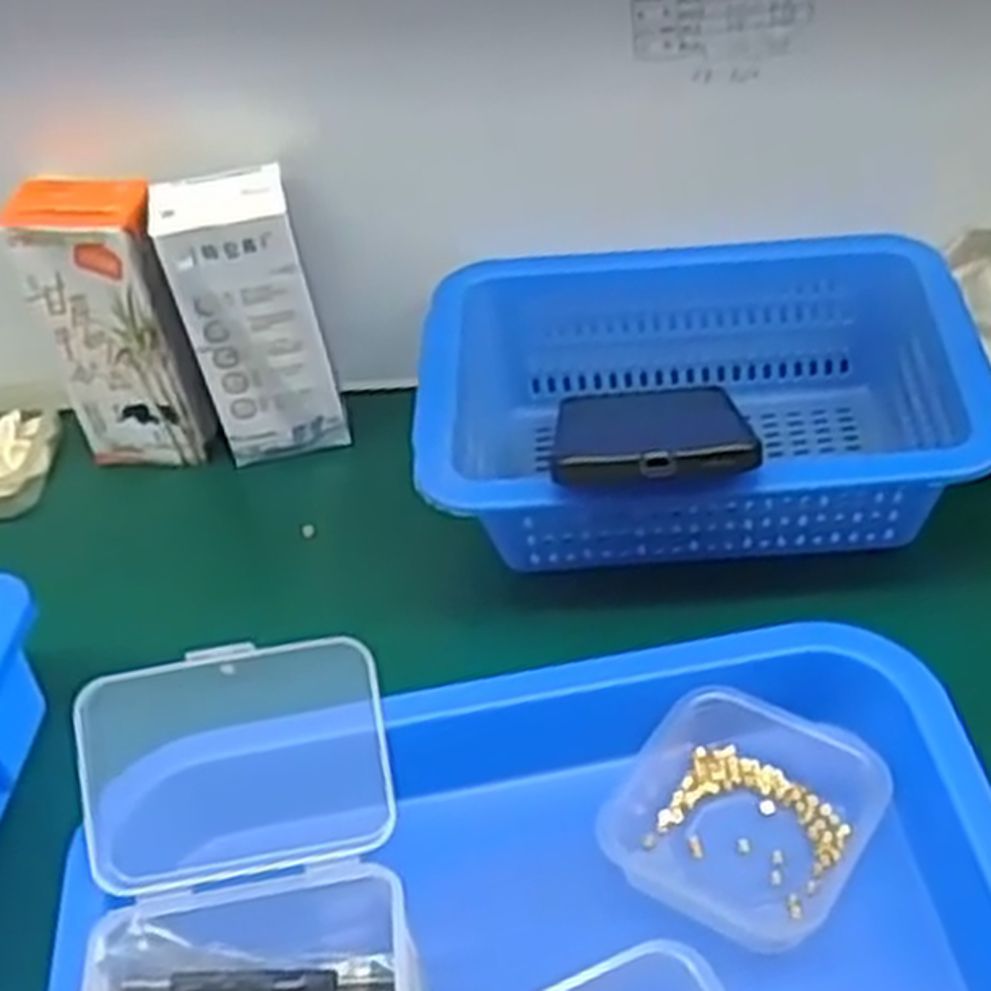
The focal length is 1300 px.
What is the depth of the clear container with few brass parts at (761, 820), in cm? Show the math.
Edges: (640, 751), (855, 868)
Actual size ≈ 8.5 cm
Size in pixels = √((855 − 640)² + (868 − 751)²) = 245 px
Distance from the camera = focal length × actual size ÷ size in pixels = 1300 × 8.5 ÷ 245 = 45.1 cm
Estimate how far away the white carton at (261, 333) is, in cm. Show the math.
Edges: (207, 176), (284, 456)
Actual size ≈ 12.9 cm
Size in pixels = √((284 − 207)² + (456 − 176)²) = 290 px
Distance from the camera = focal length × actual size ÷ size in pixels = 1300 × 12.9 ÷ 290 = 57.8 cm
